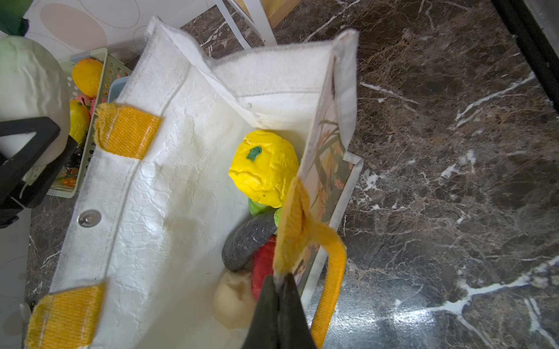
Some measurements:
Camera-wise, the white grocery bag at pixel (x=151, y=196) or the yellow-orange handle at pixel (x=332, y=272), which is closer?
yellow-orange handle

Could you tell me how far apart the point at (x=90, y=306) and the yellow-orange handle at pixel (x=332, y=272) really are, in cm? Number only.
19.6

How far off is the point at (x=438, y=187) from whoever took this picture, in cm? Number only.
24.9

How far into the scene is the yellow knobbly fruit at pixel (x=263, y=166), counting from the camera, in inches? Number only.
6.6

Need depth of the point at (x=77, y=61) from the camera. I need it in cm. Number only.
45.3

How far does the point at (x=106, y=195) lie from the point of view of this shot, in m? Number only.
0.160

